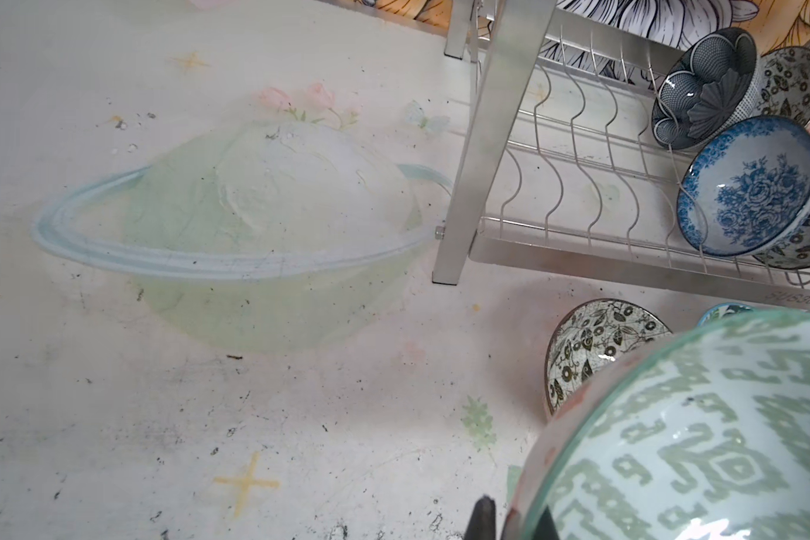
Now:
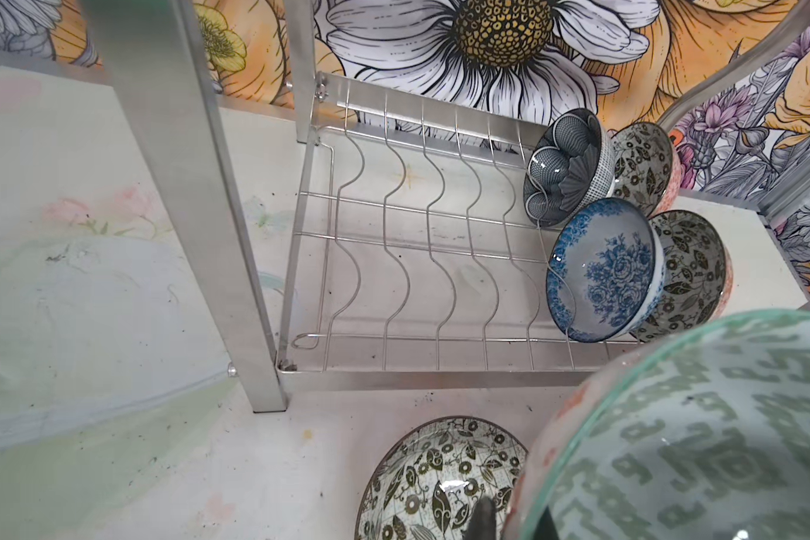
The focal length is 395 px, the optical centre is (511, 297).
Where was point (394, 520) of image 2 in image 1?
[555, 382]
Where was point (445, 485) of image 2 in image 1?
[592, 363]
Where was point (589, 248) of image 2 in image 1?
[724, 171]
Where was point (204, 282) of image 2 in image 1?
[475, 128]
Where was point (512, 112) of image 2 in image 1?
[642, 37]
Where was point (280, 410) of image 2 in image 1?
[452, 284]
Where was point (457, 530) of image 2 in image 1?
hidden
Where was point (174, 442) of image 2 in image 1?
[375, 296]
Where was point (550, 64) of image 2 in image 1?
out of view
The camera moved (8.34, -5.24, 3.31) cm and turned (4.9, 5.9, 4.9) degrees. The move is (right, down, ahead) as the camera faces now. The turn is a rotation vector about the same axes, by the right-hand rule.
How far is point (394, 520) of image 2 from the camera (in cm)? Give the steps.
In image 1: (555, 382)
Lens distortion: small, but non-square pixels can throw off triangulation
Depth ≈ 25.3 cm
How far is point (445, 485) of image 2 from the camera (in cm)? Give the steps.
In image 1: (592, 363)
Lens distortion: small, but non-square pixels can throw off triangulation
Depth ≈ 27.8 cm
